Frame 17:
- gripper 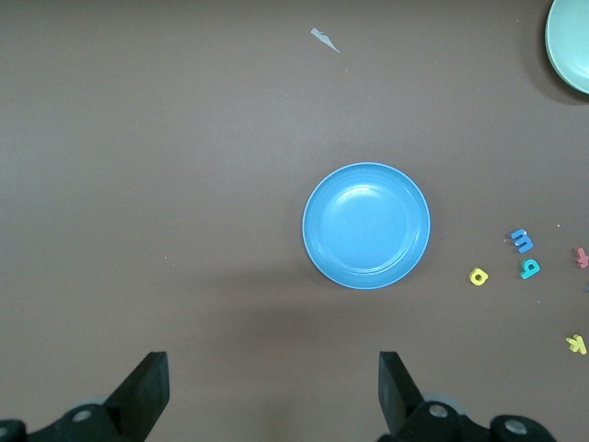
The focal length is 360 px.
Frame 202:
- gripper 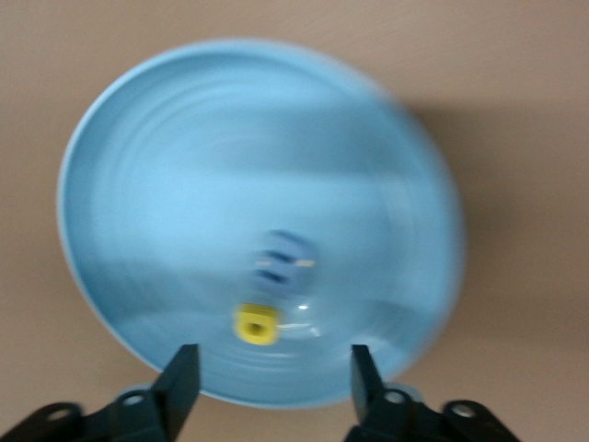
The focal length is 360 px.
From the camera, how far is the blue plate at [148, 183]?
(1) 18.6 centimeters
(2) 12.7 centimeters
(1) 18.6 centimeters
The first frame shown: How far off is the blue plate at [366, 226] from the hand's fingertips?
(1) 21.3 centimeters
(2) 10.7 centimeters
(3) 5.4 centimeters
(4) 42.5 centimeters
(4) 42.5 centimeters
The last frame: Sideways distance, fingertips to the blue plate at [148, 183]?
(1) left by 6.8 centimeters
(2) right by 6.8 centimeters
(1) left by 6.8 centimeters
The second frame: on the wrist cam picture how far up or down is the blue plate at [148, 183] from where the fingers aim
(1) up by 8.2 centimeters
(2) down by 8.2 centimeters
(1) up by 8.2 centimeters
